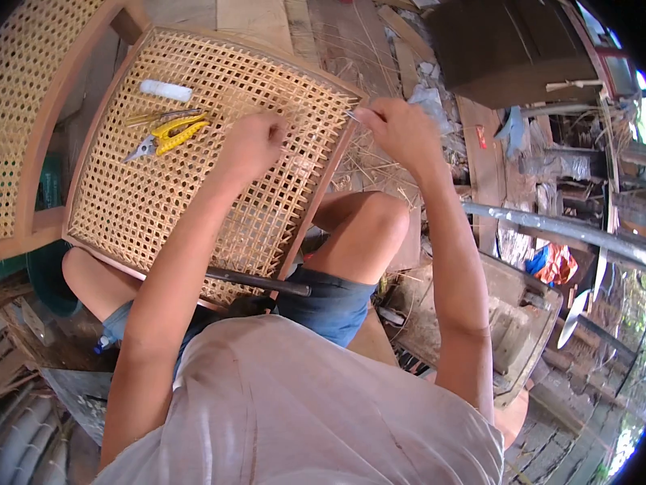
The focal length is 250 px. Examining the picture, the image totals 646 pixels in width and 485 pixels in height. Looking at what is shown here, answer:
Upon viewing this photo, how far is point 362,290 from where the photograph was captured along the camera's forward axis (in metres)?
0.456

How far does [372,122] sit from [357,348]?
0.924 m

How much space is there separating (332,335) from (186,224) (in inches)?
13.49

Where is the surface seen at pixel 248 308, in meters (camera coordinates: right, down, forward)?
(-0.135, 0.121, 0.428)

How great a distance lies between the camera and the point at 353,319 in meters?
0.488

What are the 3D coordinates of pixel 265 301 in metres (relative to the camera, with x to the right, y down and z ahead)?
(-0.104, 0.108, 0.438)

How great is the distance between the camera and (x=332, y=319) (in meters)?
0.453

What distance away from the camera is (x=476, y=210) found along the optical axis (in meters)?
0.949

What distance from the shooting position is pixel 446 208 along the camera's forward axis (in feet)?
0.864

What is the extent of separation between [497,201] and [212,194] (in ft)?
5.135

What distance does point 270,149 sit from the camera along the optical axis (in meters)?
0.296

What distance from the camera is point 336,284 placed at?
45.4 cm

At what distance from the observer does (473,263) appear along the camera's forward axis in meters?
0.268

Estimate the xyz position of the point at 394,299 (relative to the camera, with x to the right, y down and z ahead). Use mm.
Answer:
(378, 296, 1248)

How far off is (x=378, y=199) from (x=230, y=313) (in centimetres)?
34.4

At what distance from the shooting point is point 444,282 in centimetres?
29.1

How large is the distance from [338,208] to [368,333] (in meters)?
0.682
